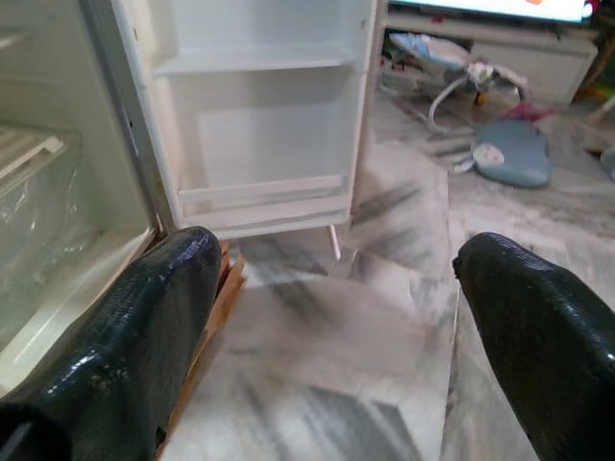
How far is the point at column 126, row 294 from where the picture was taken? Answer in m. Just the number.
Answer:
0.066
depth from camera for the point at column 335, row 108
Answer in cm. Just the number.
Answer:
73.4
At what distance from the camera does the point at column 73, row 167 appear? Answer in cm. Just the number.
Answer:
71.7
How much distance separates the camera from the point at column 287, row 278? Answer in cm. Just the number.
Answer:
108.5
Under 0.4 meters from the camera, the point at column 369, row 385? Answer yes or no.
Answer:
no
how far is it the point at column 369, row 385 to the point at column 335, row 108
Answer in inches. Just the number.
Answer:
23.9
